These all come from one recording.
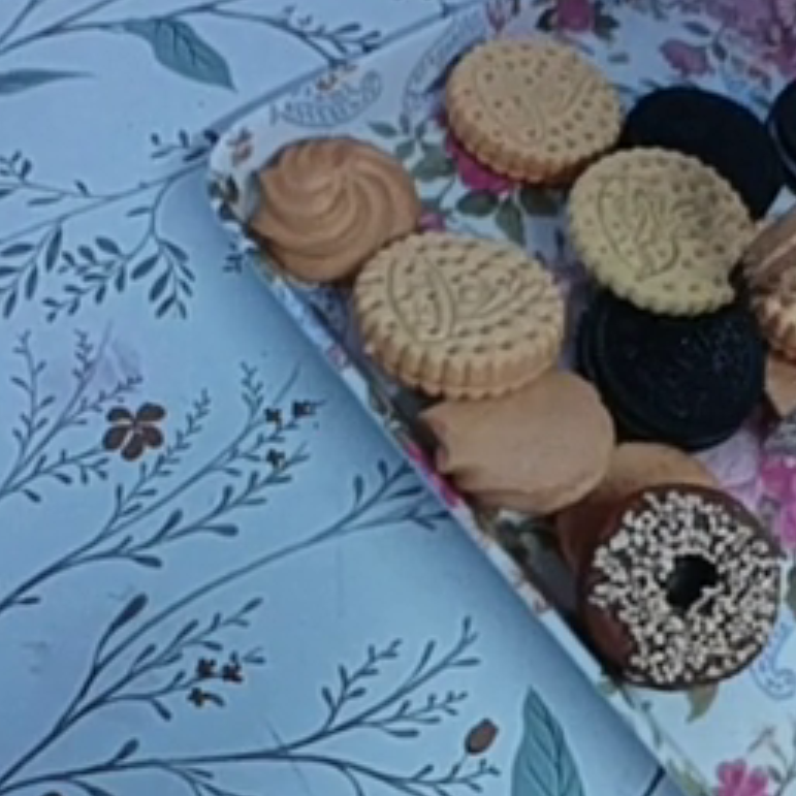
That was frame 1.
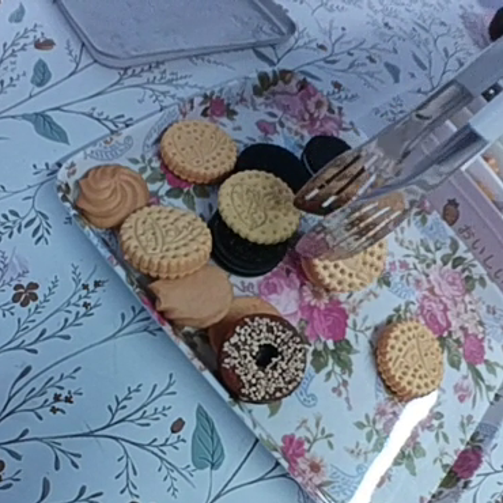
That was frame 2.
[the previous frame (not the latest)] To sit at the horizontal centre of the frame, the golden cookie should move left.
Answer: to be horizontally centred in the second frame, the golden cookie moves right.
